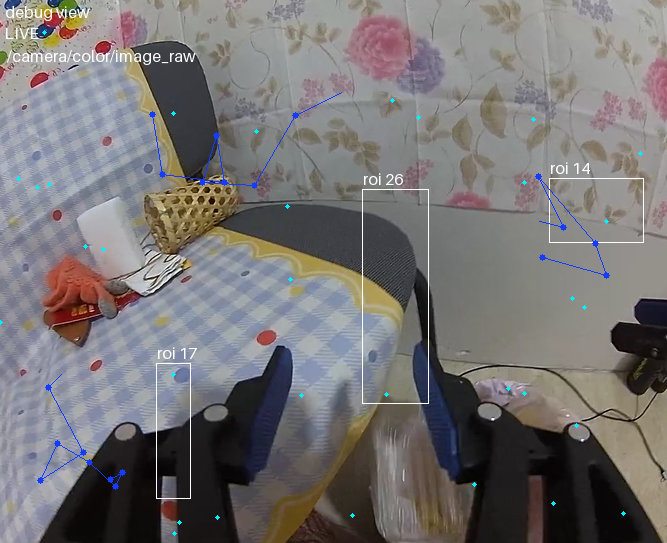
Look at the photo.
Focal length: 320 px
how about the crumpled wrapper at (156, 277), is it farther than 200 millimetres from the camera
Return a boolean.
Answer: true
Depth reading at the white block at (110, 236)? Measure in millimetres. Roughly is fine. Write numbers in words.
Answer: three hundred forty-five millimetres
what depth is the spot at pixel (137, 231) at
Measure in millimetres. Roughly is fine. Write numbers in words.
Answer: four hundred twelve millimetres
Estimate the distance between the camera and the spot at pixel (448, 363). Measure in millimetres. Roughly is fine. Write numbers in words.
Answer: seven hundred twenty-three millimetres
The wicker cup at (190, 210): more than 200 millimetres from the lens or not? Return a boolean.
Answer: true
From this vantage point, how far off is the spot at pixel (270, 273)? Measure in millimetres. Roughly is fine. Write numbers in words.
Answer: three hundred eight millimetres
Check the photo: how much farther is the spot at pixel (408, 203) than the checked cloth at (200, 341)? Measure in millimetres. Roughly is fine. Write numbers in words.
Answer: two hundred ninety-seven millimetres
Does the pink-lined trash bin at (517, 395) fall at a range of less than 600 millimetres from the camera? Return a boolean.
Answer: true
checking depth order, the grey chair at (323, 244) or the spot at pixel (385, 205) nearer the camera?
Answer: the grey chair at (323, 244)
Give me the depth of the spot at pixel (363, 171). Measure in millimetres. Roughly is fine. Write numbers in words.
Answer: five hundred thirty-five millimetres
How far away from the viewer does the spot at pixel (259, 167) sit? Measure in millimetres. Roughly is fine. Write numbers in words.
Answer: six hundred eight millimetres
